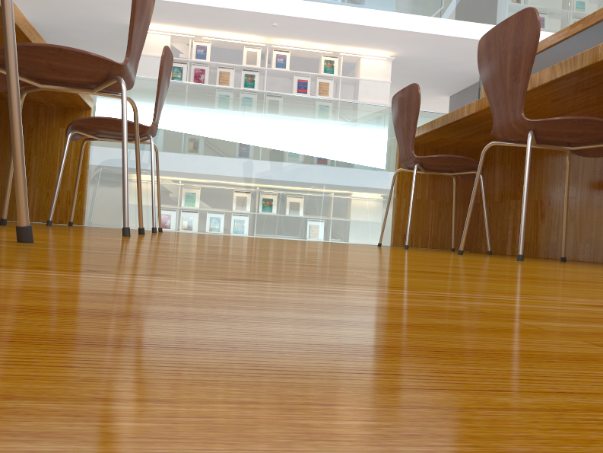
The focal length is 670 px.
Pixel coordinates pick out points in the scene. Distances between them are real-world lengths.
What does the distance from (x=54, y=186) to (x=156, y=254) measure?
8.96ft

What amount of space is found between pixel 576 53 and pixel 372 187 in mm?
1253

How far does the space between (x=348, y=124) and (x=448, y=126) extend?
0.78m

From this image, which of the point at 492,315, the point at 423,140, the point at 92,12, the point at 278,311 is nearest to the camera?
the point at 278,311

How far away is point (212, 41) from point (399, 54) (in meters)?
2.71

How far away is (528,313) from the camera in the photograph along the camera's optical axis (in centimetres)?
32

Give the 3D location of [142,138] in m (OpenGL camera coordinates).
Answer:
(-0.60, 0.33, -2.54)

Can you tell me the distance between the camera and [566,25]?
9.13 metres

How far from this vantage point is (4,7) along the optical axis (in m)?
0.71

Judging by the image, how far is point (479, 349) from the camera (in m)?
0.20

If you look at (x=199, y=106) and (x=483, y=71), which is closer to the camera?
(x=483, y=71)

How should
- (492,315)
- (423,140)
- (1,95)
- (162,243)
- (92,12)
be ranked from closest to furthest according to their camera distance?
(492,315) → (162,243) → (1,95) → (423,140) → (92,12)

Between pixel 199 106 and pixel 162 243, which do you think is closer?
pixel 162 243

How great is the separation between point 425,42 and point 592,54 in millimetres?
7586

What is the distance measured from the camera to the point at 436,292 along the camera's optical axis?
41 centimetres

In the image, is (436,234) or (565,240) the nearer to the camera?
(565,240)

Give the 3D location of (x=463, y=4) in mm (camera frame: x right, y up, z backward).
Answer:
(2155, 2954, -8903)

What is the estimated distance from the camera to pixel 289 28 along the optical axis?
353 inches

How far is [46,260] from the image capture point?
469mm

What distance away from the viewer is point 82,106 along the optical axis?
3169mm

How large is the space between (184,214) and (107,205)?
0.38m

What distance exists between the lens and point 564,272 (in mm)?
991

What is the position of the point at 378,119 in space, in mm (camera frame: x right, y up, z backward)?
(422, 584, -3688)
